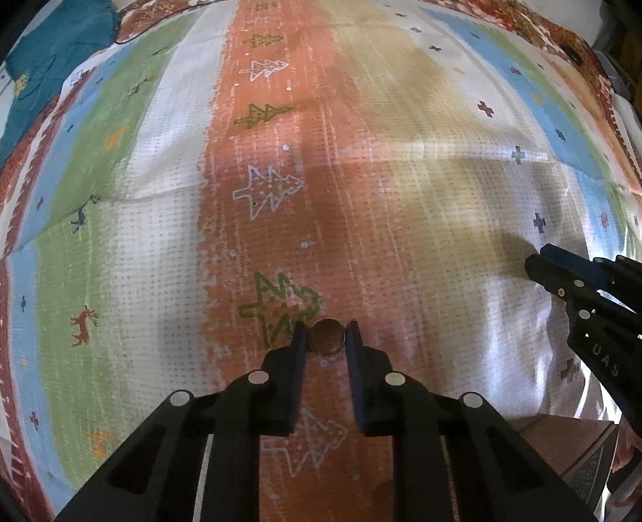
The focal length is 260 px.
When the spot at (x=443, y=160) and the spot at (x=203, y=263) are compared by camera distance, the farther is the spot at (x=443, y=160).
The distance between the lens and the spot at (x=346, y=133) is 15.3 cm.
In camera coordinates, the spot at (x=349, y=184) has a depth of 14.5 cm.
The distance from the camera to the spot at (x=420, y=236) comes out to 13.7 cm.
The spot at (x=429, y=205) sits 14.2 cm from the camera.
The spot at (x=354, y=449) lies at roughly 10.4 cm from the camera.
